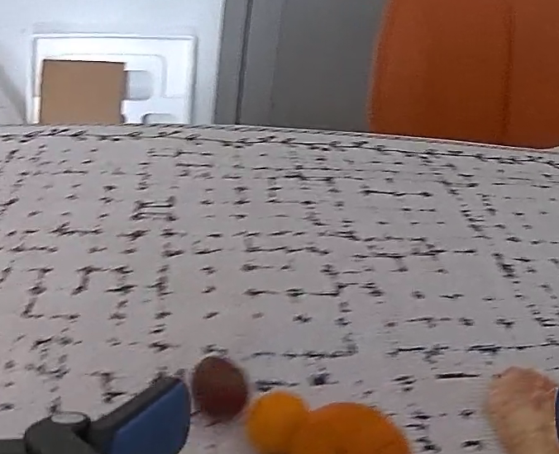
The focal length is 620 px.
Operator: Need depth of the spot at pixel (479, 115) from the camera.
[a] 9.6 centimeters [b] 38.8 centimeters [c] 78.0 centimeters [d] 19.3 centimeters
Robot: c
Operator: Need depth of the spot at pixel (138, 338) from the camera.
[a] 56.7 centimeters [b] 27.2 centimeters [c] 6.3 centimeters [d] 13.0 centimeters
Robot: b
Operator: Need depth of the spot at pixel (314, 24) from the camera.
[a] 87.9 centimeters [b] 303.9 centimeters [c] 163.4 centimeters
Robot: c
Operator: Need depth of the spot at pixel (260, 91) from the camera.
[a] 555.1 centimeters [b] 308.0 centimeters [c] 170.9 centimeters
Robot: c
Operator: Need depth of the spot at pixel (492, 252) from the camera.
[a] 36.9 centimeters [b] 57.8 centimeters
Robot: a
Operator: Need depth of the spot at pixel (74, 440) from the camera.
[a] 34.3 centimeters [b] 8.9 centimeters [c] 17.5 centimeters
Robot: b
